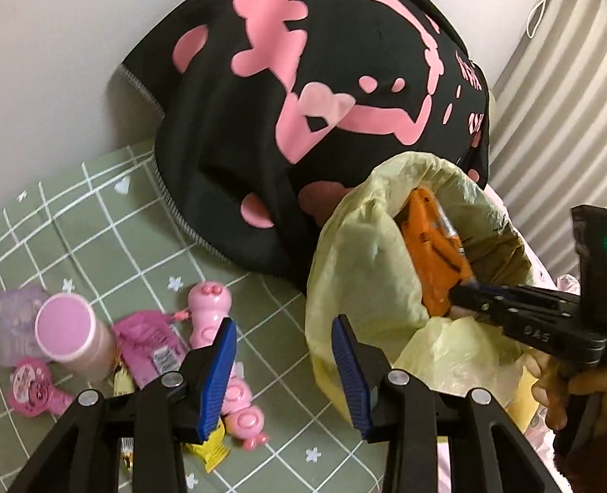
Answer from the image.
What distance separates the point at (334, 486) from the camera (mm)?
181 mm

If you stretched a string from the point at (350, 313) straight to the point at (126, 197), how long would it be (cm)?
20 cm

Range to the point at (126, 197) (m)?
0.20 m

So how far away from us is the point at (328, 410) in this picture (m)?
0.23 m

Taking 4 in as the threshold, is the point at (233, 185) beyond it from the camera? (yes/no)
yes

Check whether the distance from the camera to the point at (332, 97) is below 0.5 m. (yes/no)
yes

